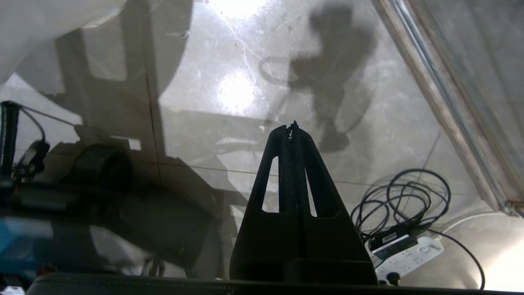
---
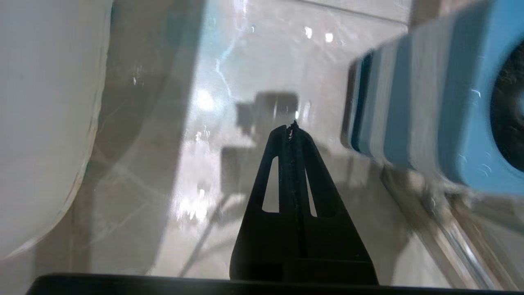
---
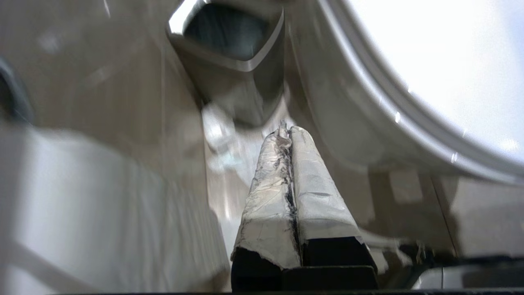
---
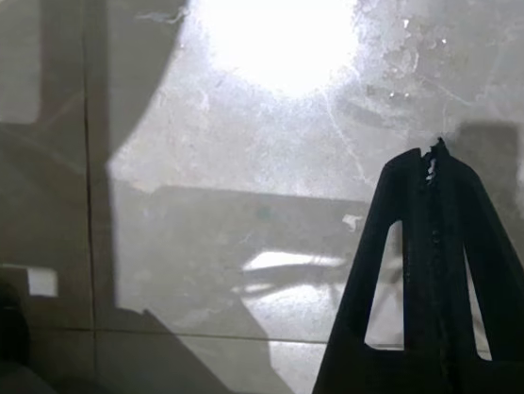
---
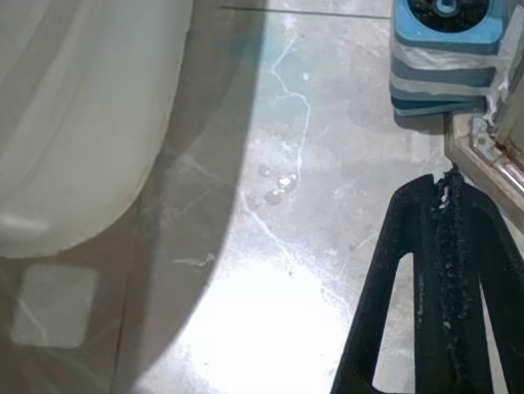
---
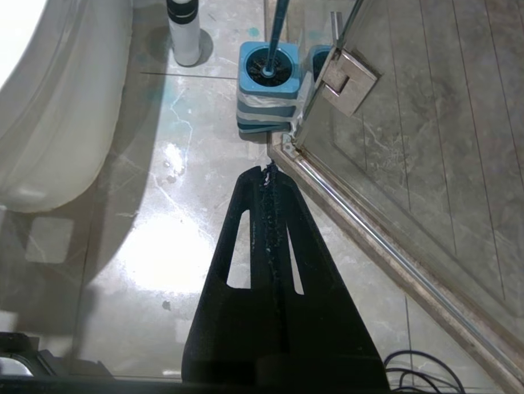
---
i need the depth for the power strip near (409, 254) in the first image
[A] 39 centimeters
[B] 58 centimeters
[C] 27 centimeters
[B] 58 centimeters
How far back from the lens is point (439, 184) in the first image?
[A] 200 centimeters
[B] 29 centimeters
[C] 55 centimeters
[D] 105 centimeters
[C] 55 centimeters
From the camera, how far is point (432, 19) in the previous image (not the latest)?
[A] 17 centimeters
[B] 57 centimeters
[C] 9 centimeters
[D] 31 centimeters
[B] 57 centimeters
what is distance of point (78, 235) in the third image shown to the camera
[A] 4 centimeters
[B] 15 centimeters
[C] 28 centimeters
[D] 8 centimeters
[C] 28 centimeters
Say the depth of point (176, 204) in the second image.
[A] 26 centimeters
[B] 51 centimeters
[A] 26 centimeters
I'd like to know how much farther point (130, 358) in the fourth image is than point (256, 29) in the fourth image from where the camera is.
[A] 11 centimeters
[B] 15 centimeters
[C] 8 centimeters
[C] 8 centimeters
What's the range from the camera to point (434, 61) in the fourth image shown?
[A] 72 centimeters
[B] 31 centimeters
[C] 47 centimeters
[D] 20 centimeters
[C] 47 centimeters
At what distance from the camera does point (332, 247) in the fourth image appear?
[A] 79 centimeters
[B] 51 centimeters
[B] 51 centimeters
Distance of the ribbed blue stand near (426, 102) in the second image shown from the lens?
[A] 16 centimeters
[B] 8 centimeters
[A] 16 centimeters
